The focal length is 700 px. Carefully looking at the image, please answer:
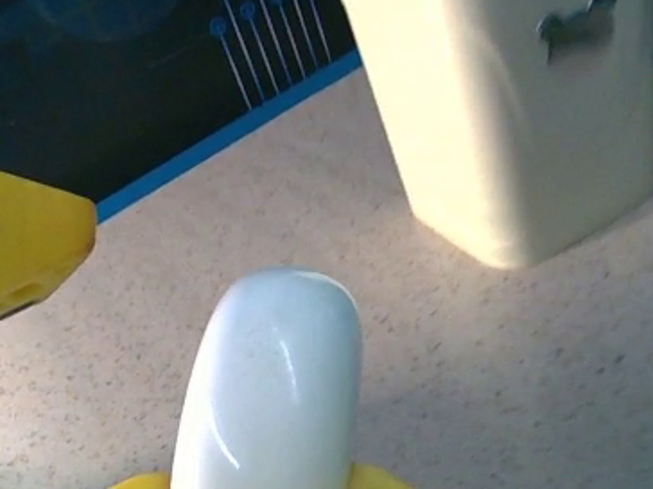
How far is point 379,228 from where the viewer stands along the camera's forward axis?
1.602ft

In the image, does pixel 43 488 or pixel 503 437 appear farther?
pixel 43 488

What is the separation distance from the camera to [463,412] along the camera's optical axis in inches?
13.48

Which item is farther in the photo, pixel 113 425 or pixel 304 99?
pixel 304 99

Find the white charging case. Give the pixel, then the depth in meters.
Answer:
[268,420], 0.075 meters

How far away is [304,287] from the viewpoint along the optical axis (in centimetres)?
8.5

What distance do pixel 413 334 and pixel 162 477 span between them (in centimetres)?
31.6

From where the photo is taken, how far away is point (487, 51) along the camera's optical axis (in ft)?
1.09

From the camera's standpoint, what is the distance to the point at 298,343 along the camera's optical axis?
8.0cm

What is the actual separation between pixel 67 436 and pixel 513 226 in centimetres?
28.7

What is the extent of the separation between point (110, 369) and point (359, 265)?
0.580ft

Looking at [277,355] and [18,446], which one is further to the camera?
[18,446]

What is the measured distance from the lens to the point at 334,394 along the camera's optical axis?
0.08 m

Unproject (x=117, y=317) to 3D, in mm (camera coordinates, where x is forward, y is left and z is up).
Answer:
(494, 151, -53)

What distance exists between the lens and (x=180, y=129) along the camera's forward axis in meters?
0.72

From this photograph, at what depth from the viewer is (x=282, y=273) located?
0.287ft

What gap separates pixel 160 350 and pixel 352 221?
0.531 feet

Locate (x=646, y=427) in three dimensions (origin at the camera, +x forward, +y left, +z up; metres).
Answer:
(0.309, -0.134, -0.077)
